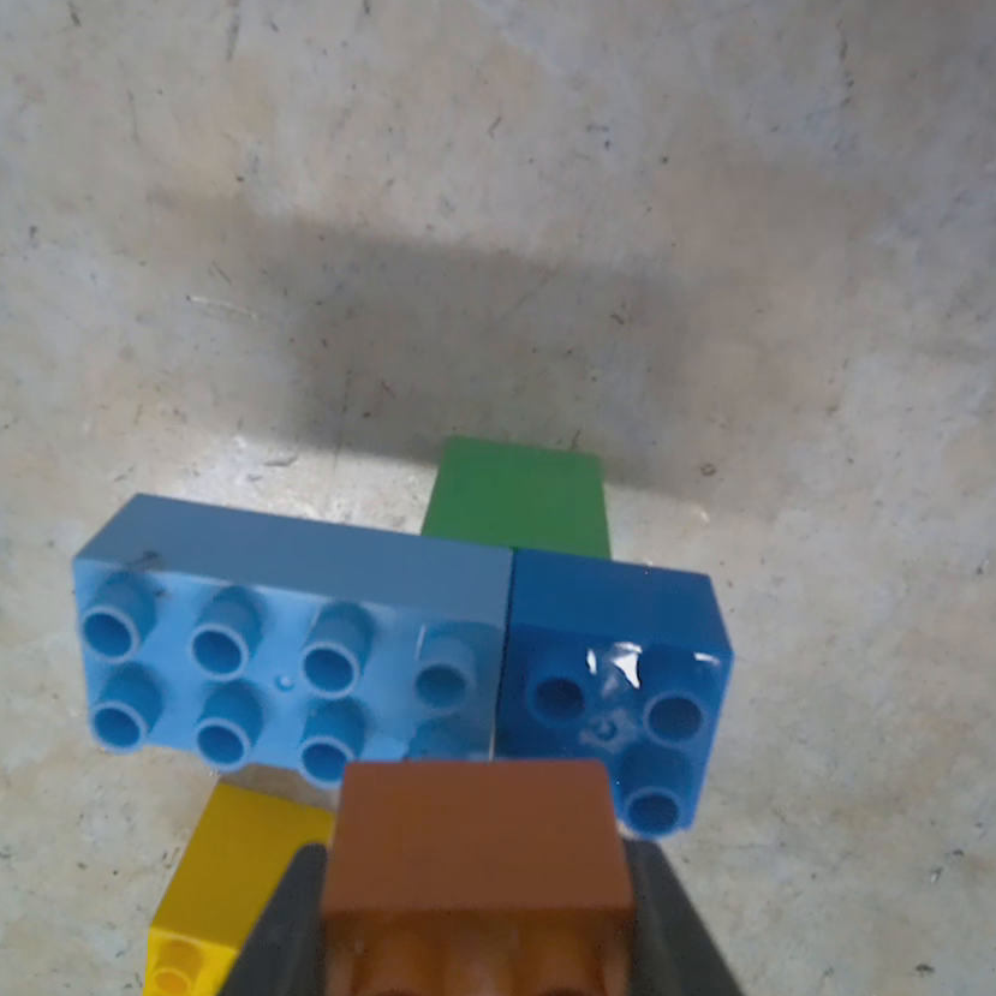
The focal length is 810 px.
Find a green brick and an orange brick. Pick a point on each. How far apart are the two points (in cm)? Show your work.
Green brick: at (519, 499), depth ≈ 15.2 cm
Orange brick: at (473, 817), depth ≈ 8.8 cm
Difference across the image ≈ 2.6 cm
Depth difference = 15.2 − 8.8 = 6.4 cm
Total distance = √(difference across the image² + depth difference²) = √(2.6² + 6.4²) = 6.9 cm
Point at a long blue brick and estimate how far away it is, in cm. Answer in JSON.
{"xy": [280, 643], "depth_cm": 12.1}
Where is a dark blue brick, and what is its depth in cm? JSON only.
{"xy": [614, 692], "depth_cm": 12.0}
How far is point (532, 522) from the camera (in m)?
0.14
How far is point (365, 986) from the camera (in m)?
0.07
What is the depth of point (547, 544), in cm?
14.0
